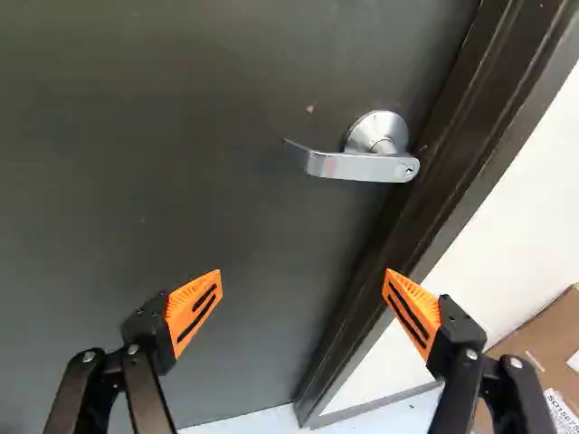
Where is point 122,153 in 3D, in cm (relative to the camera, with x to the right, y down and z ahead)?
(-18.6, -8.0, 22.9)

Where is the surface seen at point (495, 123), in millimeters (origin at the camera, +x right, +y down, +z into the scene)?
(204, -107, 215)

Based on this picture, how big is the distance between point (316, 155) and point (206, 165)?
137mm

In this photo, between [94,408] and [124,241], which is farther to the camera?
[124,241]

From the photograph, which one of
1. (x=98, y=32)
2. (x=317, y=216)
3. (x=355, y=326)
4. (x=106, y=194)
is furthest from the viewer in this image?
(x=355, y=326)

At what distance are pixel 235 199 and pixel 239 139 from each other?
0.255ft

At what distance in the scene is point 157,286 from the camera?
341 millimetres

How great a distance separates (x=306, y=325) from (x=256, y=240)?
0.305 metres

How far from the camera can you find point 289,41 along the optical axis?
0.206m

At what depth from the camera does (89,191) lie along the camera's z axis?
0.792 feet

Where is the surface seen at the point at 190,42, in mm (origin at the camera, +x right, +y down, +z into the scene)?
(-96, -167, 191)

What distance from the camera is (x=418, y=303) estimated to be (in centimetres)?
13.3

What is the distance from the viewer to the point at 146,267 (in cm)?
31.6

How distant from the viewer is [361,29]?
0.215 m

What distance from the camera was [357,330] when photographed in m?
0.450

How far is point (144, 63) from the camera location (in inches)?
7.57

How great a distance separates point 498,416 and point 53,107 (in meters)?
0.390

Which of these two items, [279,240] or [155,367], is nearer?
[155,367]

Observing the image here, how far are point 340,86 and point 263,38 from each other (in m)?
0.092

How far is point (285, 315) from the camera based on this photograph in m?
0.477

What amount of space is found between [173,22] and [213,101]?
65 mm

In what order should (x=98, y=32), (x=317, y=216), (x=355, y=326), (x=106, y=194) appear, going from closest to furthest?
(x=98, y=32), (x=106, y=194), (x=317, y=216), (x=355, y=326)

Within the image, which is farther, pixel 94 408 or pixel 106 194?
pixel 106 194
